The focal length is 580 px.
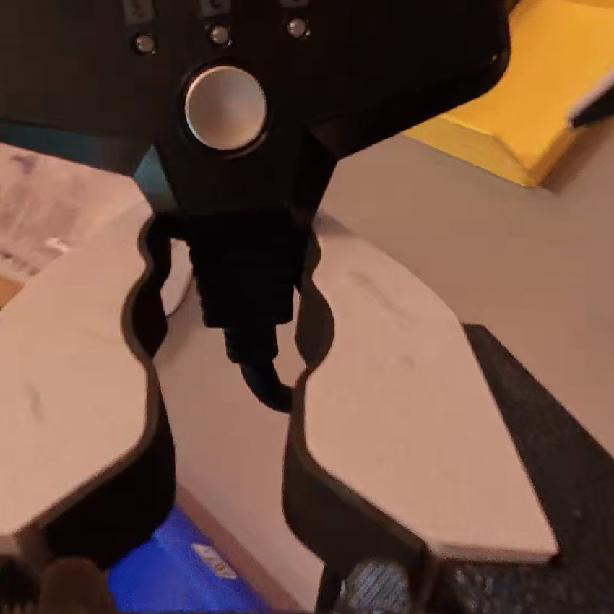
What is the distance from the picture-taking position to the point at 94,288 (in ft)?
0.312

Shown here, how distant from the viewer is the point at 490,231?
54.1 cm

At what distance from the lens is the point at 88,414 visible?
0.243ft

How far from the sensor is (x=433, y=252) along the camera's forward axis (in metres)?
0.561

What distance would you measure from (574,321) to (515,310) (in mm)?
43

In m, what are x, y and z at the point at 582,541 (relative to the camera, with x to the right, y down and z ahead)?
(0.028, 0.024, 0.069)

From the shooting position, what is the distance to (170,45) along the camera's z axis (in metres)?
0.096

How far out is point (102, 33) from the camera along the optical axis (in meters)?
0.095

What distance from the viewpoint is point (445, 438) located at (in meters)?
0.078

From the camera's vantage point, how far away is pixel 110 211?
583 millimetres

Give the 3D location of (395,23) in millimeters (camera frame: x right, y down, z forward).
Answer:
(14, -50, 100)

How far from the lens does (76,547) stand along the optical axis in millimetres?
65

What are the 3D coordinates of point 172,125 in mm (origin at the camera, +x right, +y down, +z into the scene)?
(-25, -33, 101)
